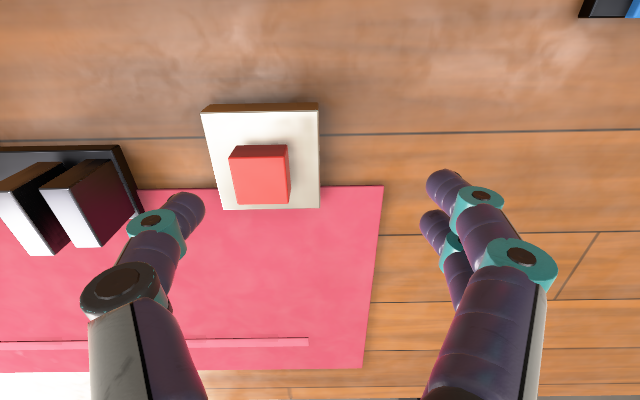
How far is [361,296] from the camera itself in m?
0.43

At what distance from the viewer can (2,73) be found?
26.8 cm

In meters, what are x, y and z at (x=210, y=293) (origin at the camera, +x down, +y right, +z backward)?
(0.142, -0.166, -0.430)

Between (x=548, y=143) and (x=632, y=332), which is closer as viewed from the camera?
(x=548, y=143)

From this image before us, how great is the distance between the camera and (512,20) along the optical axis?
0.810ft

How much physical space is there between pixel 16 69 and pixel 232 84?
20.1 centimetres

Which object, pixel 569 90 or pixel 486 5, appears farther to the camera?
pixel 569 90

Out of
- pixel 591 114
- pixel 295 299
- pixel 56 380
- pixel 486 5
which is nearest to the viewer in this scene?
pixel 486 5

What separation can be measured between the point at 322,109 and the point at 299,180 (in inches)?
2.99

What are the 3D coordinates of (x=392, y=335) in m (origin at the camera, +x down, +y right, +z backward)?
(0.241, 0.129, -0.503)

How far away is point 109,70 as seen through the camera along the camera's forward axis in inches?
10.52

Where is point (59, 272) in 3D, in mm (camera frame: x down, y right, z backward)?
(103, -371, -404)

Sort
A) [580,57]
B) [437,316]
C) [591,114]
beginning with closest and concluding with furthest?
[580,57] → [591,114] → [437,316]

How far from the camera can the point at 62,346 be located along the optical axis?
500mm

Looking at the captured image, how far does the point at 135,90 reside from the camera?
0.909 ft

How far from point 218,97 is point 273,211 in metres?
0.14

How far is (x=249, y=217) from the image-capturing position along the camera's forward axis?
0.35m

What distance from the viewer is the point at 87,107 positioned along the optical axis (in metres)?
0.29

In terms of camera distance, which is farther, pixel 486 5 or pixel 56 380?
pixel 56 380

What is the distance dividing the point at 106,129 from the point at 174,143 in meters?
0.07

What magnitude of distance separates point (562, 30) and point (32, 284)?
2.345 ft

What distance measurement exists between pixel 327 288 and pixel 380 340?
178 millimetres

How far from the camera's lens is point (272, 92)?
279 millimetres
